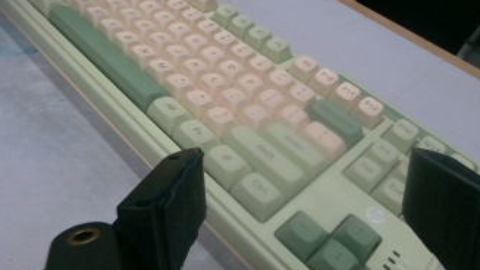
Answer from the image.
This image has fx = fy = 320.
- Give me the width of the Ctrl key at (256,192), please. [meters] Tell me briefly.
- In reality, the Ctrl key at (256,192) is 0.02 m wide.
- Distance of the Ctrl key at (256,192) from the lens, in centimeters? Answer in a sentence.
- The camera sees the Ctrl key at (256,192) at a depth of 15 cm.
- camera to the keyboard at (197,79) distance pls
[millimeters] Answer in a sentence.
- The z-distance from the camera to the keyboard at (197,79) is 205 mm.
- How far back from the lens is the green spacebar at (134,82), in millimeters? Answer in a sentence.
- Looking through the camera, the green spacebar at (134,82) is about 185 mm away.
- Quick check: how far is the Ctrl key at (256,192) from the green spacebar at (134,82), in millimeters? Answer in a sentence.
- A straight line from the Ctrl key at (256,192) to the green spacebar at (134,82) would be 101 mm long.
